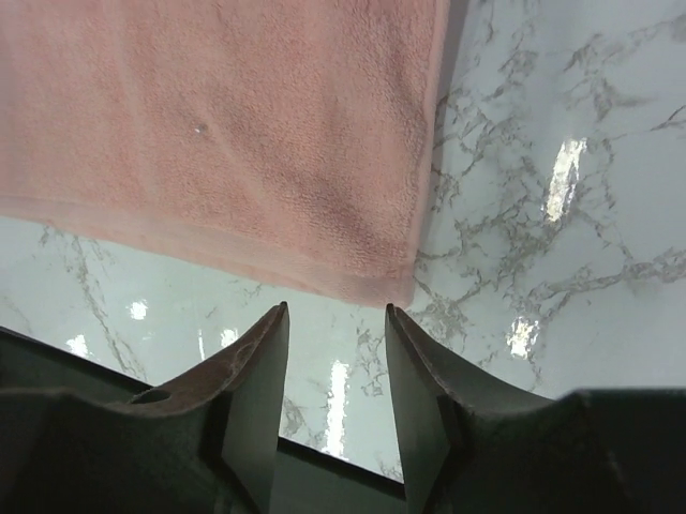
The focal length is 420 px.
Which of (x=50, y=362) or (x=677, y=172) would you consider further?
(x=50, y=362)

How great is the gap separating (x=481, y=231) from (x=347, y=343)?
0.093m

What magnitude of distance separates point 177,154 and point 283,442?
190mm

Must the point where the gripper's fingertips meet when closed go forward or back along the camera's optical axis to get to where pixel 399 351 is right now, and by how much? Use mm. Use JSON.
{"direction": "back", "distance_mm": 31}

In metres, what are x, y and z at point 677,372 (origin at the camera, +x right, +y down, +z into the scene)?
(0.138, 0.047, 0.170)

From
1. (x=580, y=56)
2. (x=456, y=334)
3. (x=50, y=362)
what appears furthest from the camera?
(x=50, y=362)

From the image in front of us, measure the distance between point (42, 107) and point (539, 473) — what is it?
31.6 centimetres

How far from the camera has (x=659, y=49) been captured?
13.9 centimetres

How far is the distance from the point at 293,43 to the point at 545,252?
0.456 feet

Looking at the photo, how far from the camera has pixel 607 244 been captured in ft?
0.538

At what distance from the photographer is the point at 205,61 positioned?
200 millimetres

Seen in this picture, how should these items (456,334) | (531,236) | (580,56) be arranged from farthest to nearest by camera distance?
(456,334) → (531,236) → (580,56)

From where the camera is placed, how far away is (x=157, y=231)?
253 mm

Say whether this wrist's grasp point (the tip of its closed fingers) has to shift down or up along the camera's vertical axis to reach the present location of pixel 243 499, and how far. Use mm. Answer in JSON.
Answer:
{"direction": "down", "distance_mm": 28}

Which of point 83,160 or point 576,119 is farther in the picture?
point 83,160

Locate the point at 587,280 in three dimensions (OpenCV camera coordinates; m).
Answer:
(0.101, 0.009, 0.171)

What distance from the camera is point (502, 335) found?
0.193 metres

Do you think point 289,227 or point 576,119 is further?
point 289,227

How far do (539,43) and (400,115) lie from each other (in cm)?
5.6

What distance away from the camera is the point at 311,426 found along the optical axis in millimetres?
259

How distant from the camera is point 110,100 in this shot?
23.2 cm

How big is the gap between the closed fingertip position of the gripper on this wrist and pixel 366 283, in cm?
5.9

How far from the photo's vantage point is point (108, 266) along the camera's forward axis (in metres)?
0.281

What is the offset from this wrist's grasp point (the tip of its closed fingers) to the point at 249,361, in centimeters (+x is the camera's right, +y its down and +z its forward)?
(-1.9, 0.3, -5.5)

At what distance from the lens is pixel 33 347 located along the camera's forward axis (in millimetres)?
352

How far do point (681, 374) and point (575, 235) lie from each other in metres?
0.072

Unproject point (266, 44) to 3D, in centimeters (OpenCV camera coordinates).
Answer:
(-3.3, -9.5, 18.4)
